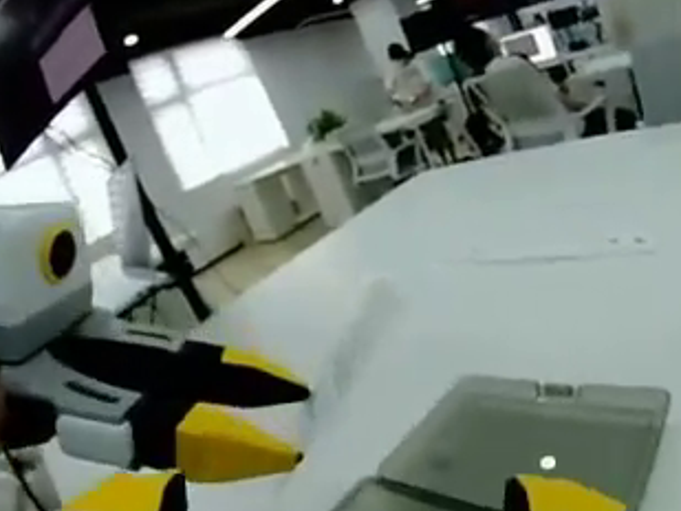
Which one is deeper in the image, point (x=71, y=230) or point (x=593, y=67)? Format: JSON Answer: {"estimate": "point (x=593, y=67)"}
Which is at a greater distance from the camera, point (x=278, y=58) or point (x=1, y=49)? Format: JSON Answer: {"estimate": "point (x=278, y=58)"}
Range to point (x=408, y=342) (millimetres)? Format: JSON Answer: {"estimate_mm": 497}
What's the camera depth reading for point (x=677, y=461) (millimetres)? Format: JSON Answer: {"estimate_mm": 210}
How far is point (x=71, y=230) from point (x=408, y=342) (millimetres)? Format: JSON Answer: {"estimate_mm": 378}
How far is point (x=499, y=267) located from point (x=593, y=67) (millimetres)? Format: JSON Answer: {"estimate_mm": 2529}
